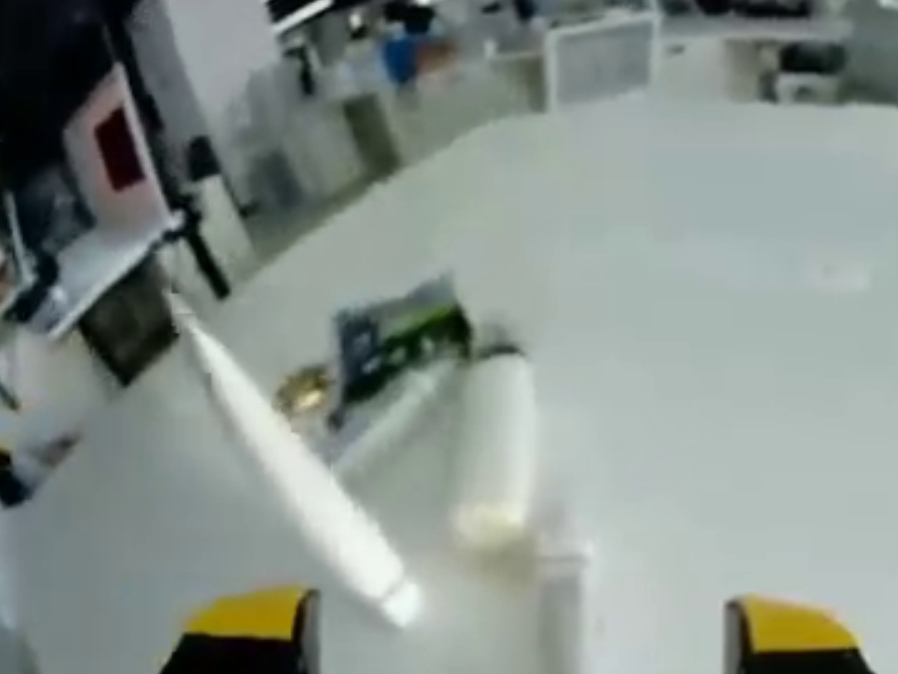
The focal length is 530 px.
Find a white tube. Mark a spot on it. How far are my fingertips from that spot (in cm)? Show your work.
Where the fingertips would meet: pixel (567, 575), depth ≈ 12.8 cm
White tube: pixel (498, 451), depth ≈ 26.7 cm
Forward = object depth − fingertip depth = 26.7 − 12.8 = 13.9 cm
Right of the fingertips ≈ -2.4 cm
Down from the fingertips ≈ -0.9 cm
Distance = √(forward² + right² + down²) = √(13.9² + (-2.4)² + (-0.9)²) = 14.1 cm
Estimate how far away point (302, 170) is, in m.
3.514
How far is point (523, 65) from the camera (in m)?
2.336
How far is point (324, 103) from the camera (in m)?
3.158
